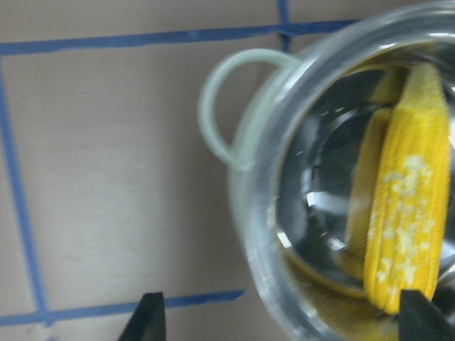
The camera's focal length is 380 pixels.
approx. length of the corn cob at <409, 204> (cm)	18.9
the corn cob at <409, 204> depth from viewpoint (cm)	28.2
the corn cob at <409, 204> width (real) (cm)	5.1
